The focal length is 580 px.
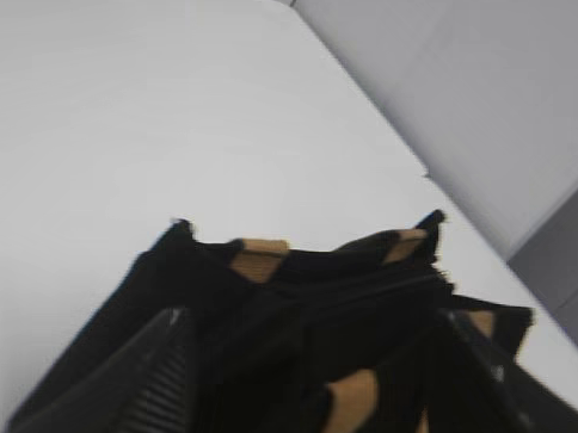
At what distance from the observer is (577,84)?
0.641 meters

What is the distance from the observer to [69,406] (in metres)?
0.082

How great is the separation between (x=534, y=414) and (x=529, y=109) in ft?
2.205

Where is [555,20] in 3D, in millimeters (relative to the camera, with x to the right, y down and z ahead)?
(306, -225, 663)

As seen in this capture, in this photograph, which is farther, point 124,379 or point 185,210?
point 185,210

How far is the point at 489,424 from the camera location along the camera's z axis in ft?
0.285

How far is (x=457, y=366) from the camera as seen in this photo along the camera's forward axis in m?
0.100

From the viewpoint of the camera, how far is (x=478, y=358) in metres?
0.095

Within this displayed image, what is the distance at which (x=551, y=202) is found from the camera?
0.659 metres

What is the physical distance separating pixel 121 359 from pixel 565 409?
0.067m

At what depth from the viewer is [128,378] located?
89mm

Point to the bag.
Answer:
(312, 285)

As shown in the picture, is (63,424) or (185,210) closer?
(63,424)

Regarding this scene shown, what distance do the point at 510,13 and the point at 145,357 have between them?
737mm

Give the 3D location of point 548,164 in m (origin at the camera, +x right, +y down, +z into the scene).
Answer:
(0.297, -0.060, 0.664)

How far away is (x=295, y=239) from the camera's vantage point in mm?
523

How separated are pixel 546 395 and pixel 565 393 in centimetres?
52.1
